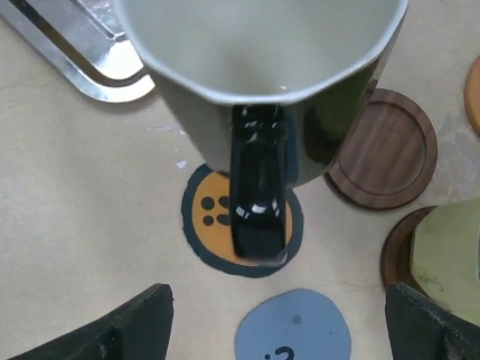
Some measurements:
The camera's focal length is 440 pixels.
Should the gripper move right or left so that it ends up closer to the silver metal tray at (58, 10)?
left

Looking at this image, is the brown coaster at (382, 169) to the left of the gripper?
no

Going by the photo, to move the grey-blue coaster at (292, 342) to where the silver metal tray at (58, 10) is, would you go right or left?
left

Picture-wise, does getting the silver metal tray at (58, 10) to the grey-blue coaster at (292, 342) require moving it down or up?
down

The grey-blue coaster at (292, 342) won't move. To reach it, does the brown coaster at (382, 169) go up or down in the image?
down

